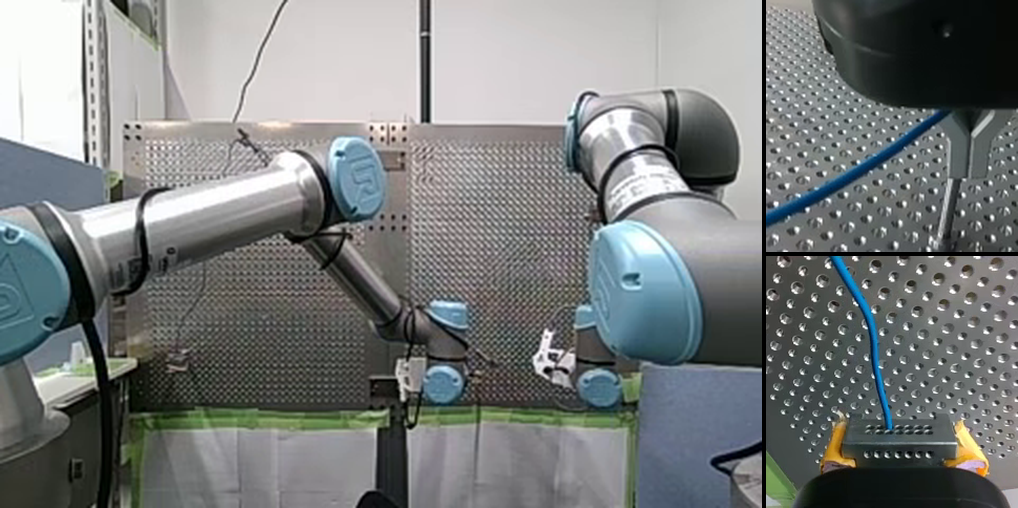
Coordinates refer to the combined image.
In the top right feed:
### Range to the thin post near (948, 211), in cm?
27.5 cm

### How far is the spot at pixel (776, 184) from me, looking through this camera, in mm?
328 mm

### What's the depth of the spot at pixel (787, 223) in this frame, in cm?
29.5 cm

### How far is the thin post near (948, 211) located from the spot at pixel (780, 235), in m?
0.100 m

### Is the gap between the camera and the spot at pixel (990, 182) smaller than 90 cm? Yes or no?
Yes

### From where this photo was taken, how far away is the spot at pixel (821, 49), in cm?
54.4 cm

